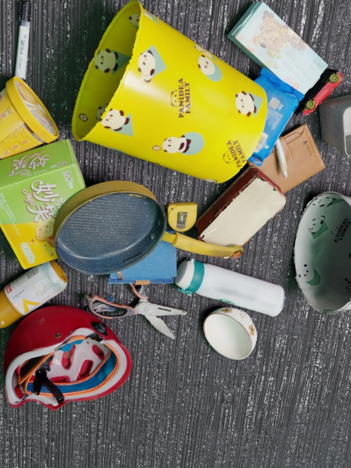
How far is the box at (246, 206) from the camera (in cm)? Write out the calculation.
Edges: (202, 240), (267, 176)
True size ≈ 17.2 cm
Size in pixels = √((267 − 202)² + (240 − 176)²) = 91 px
Focal length ≈ 600 px
Depth = focal length × true size / size in pixels = 600 × 17.2 / 91 = 113.4 cm
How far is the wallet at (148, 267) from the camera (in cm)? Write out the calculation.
Edges: (108, 275), (176, 274)
True size ≈ 13.0 cm
Size in pixels = √((176 − 108)² + (275 − 274)²) = 68 px
Depth = focal length × true size / size in pixels = 600 × 13.0 / 68 = 114.7 cm
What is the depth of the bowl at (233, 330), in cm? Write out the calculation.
Edges: (203, 333), (257, 333)
True size ≈ 10.9 cm
Size in pixels = 257 − 203 = 54 px
Depth = focal length × true size / size in pixels = 600 × 10.9 / 54 = 121.1 cm
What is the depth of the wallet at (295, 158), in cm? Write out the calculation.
Edges: (250, 167), (309, 130)
True size ≈ 13.3 cm
Size in pixels = √((309 − 250)² + (167 − 130)²) = 70 px
Depth = focal length × true size / size in pixels = 600 × 13.3 / 70 = 114.0 cm
